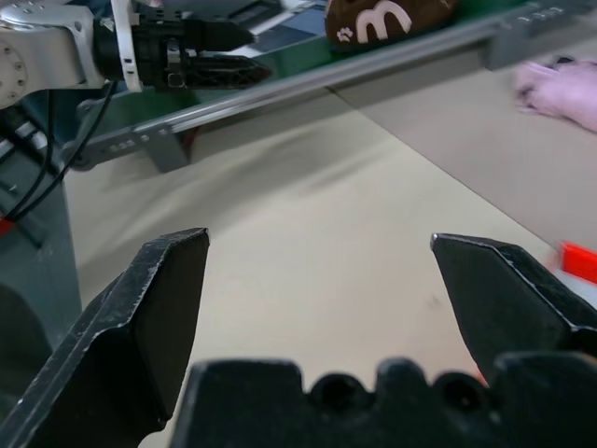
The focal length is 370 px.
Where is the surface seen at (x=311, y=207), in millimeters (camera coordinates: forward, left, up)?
(392, -18, 16)

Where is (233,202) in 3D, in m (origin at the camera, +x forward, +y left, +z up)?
(0.425, 0.070, 0.024)

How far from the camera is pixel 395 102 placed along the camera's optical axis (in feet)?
1.58

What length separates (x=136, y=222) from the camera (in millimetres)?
440

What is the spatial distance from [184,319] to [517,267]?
0.07 meters

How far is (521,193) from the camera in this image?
1.144 feet

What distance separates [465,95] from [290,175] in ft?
0.81

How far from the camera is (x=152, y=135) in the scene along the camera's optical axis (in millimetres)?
407

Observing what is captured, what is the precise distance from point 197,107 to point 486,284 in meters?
0.38

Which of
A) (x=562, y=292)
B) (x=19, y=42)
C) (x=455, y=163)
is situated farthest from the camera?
(x=455, y=163)

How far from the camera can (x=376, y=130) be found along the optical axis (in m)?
0.45

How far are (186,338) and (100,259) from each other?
1.254 ft

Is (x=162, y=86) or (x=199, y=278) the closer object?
(x=199, y=278)

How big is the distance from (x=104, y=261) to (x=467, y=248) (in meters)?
0.41

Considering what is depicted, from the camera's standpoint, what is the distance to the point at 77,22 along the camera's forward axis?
30.3cm

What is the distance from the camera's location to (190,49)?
0.33 meters

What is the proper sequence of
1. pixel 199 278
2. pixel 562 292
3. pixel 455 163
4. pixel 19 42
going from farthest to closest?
pixel 455 163
pixel 19 42
pixel 199 278
pixel 562 292

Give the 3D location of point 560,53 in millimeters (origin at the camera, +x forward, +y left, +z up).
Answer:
(466, -339, 215)

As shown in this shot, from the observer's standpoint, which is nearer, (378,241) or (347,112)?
(378,241)

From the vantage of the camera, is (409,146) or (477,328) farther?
(409,146)

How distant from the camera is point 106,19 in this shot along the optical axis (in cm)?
32.5

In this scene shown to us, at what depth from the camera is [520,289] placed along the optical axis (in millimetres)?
69

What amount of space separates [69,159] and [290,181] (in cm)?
23.6
